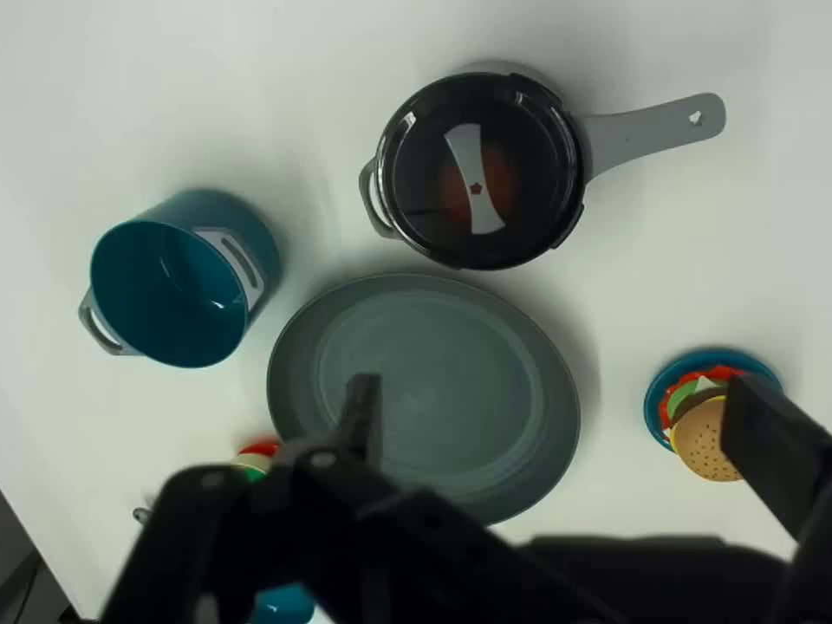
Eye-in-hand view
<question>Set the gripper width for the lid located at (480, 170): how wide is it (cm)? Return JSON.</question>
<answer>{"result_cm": 11.0}</answer>
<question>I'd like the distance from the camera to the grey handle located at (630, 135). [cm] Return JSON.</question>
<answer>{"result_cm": 33.8}</answer>
